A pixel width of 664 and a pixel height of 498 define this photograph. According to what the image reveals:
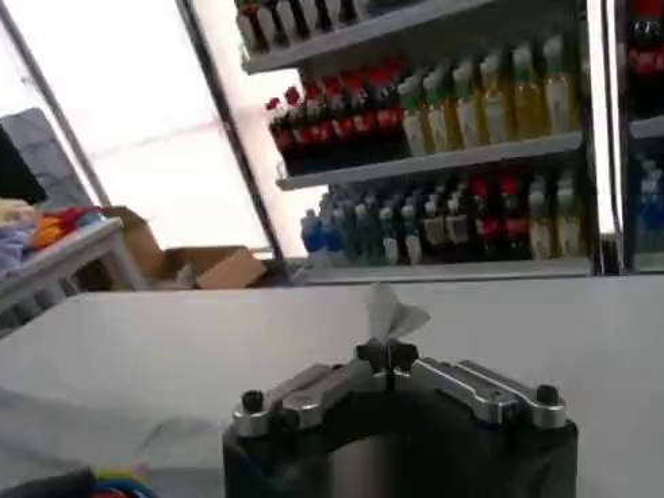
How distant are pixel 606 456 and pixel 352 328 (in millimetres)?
252

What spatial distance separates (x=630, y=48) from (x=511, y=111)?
27.0cm

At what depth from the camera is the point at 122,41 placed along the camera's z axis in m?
2.351

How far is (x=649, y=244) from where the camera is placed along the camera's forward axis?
0.983m

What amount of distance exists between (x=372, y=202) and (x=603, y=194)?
65.6cm

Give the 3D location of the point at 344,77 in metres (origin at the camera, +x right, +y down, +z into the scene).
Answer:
(0.040, -0.520, 1.375)

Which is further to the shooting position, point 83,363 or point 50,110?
point 50,110

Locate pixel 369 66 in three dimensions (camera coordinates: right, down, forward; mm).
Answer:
(120, -565, 1396)

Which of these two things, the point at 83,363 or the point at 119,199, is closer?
the point at 83,363

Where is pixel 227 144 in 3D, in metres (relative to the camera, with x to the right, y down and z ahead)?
(-0.523, -0.531, 2.345)

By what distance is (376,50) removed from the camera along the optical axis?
1436 mm

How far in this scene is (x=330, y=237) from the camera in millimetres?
1448

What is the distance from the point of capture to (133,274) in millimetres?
1416

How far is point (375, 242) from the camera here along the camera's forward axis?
4.563 ft

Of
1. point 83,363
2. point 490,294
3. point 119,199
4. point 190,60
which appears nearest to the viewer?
point 490,294

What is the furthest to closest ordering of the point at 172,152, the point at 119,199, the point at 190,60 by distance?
the point at 119,199 > the point at 172,152 > the point at 190,60

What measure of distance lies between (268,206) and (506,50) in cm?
153.5

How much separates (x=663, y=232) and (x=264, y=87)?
1688 millimetres

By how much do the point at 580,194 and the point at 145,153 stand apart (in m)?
2.341

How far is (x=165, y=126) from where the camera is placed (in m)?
2.490

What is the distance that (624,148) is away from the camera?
878 millimetres

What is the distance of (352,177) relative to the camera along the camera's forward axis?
130.0 cm
